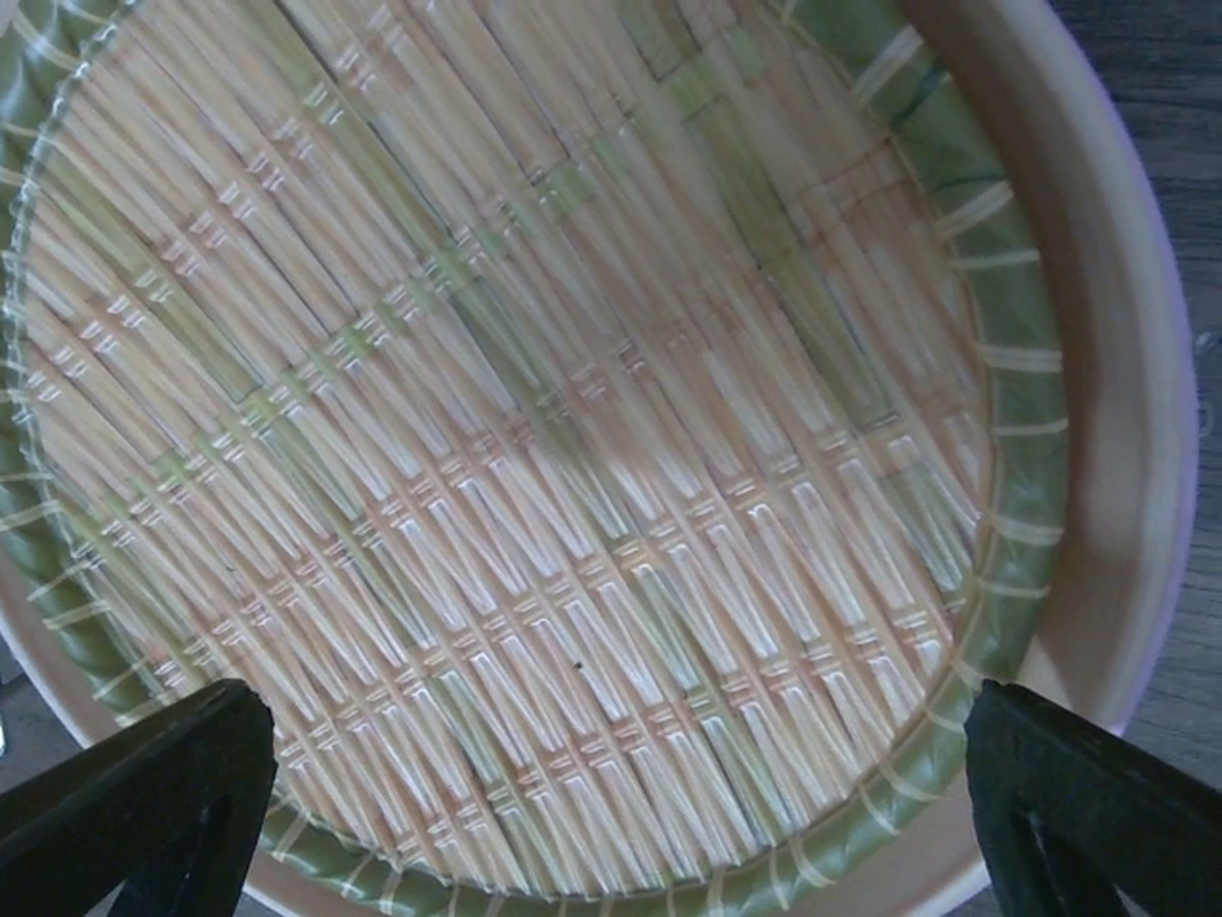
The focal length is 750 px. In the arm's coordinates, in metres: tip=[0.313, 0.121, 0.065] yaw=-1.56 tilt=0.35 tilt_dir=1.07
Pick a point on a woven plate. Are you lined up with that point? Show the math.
Woven plate: at (541, 386)
Where the gripper would land: (672, 624)
Offset right in the image: about -0.023 m
Offset up in the image: about 0.038 m
Image right, in the arm's axes = (cos(yaw), sin(yaw)) = (cos(-1.56), sin(-1.56)) = (0.011, -1.000)
Image up, in the arm's axes = (-sin(yaw), cos(yaw)) = (1.000, 0.011)
Move = offset right * image right + offset up * image up = -0.023 * (0.011, -1.000) + 0.038 * (1.000, 0.011) = (0.038, 0.023) m
New position = tip + move = (0.313, 0.121) + (0.038, 0.023) = (0.351, 0.144) m
Distance to move = sqrt(0.038^2 + 0.023^2) = 0.044 m
Lined up (within 0.02 m)? 0.044 >= 0.02, so no
